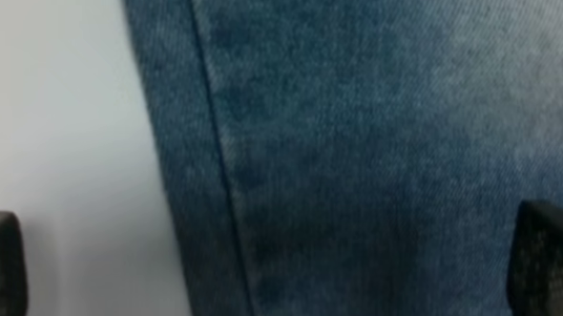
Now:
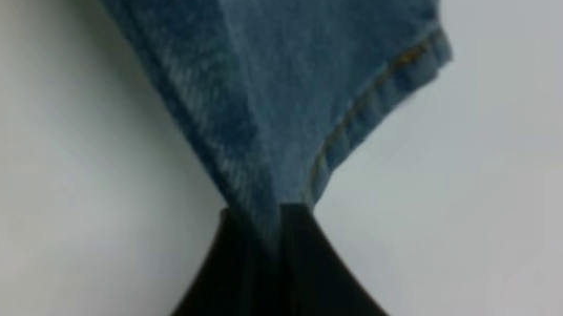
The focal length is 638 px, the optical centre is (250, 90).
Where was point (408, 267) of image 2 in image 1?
out of view
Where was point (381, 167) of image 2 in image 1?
out of view
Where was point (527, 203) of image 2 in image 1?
out of view
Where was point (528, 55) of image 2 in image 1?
out of view
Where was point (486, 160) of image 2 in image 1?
out of view
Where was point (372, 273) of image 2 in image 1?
out of view
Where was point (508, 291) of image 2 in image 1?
out of view
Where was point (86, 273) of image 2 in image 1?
out of view
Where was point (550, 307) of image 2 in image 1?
out of view
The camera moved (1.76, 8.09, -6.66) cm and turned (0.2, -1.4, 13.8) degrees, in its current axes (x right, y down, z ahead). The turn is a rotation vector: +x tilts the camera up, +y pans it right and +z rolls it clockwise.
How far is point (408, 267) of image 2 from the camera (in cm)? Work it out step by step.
In image 1: out of view, so can't triangulate
Estimated depth ≈ 29.3 cm
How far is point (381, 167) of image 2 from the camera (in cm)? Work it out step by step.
In image 1: out of view, so can't triangulate
Estimated depth ≈ 27.3 cm
